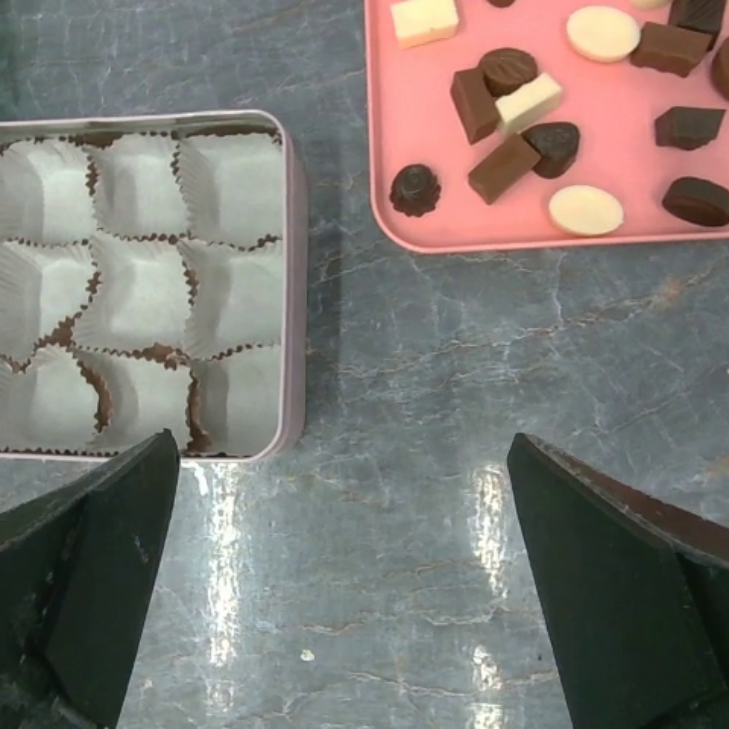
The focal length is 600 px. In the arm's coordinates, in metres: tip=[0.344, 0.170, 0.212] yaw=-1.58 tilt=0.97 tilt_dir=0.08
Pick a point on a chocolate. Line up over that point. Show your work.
Chocolate: pixel (697, 201)
Where the gripper would land: (386, 435)
Gap right in the image ~ 0.168 m
Gap up in the image ~ 0.124 m
Image right, in the arm's axes = (cos(yaw), sin(yaw)) = (cos(-1.58), sin(-1.58)) = (-0.009, -1.000)
Image up, in the arm's axes = (-sin(yaw), cos(yaw)) = (1.000, -0.009)
Move = gap right * image right + gap up * image up = 0.168 * (-0.009, -1.000) + 0.124 * (1.000, -0.009) = (0.122, -0.169) m
Target = tip + move = (0.344, 0.170) + (0.122, -0.169) = (0.466, 0.001) m
Distance to move = sqrt(0.122**2 + (-0.169)**2) = 0.208 m
Lined up before the move (within 0.02 m)? 0.208 >= 0.02, so no
